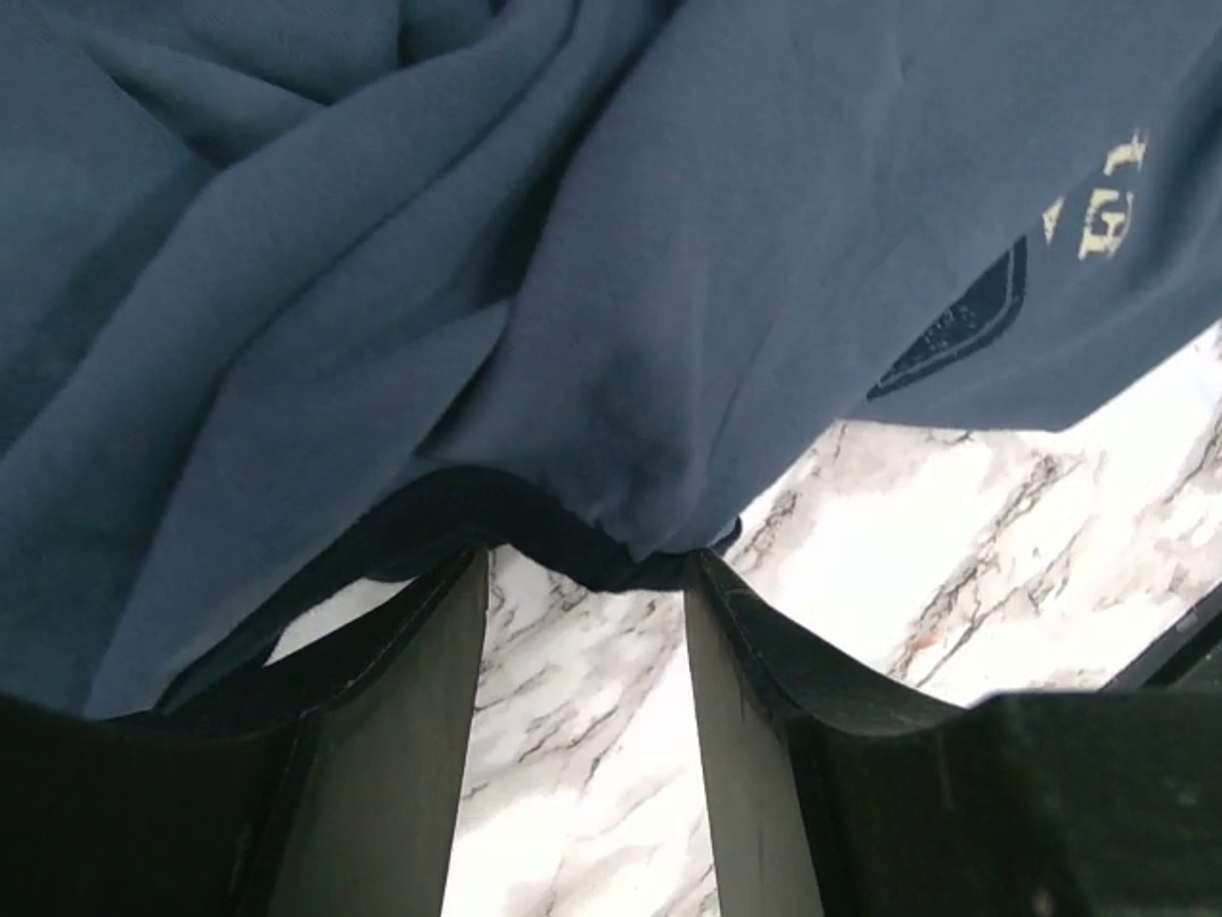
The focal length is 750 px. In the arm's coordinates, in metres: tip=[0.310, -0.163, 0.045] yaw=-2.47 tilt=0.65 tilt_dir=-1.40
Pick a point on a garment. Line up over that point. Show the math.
Garment: at (531, 276)
Going straight down, the gripper lands at: (577, 552)
Error right in the picture ≈ -0.014 m
Error up in the picture ≈ 0.057 m
Picture right, in the arm's axes = (cos(yaw), sin(yaw)) = (cos(-2.47), sin(-2.47)) = (-0.783, -0.622)
Picture up, in the arm's axes = (-sin(yaw), cos(yaw)) = (0.622, -0.783)
Move = error right · picture right + error up · picture up = -0.014 · (-0.783, -0.622) + 0.057 · (0.622, -0.783) = (0.046, -0.036) m
New position = tip + move = (0.310, -0.163) + (0.046, -0.036) = (0.356, -0.199) m
Length of the move = √(0.046² + (-0.036)²) = 0.058 m
Lined up to begin with (within 0.02 m)? 0.058 ≥ 0.02, so no
